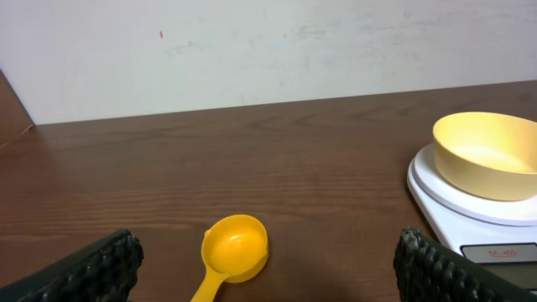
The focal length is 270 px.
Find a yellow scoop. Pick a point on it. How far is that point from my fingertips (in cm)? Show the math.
Where the fingertips would meet: pixel (268, 247), depth ≈ 9.5 cm
Yellow scoop: pixel (236, 240), depth ≈ 29.2 cm
Ahead = object depth − fingertip depth = 29.2 − 9.5 = 19.7 cm
Right of the fingertips ≈ -3.6 cm
Down from the fingertips ≈ 6.2 cm
Total distance = √(ahead² + right² + down²) = √(19.7² + (-3.6)² + 6.2²) = 21.0 cm
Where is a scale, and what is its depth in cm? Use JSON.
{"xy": [485, 227], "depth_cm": 25.7}
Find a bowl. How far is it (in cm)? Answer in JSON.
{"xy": [485, 141], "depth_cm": 32.1}
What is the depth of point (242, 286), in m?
0.255
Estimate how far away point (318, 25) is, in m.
0.535
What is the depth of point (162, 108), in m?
0.617
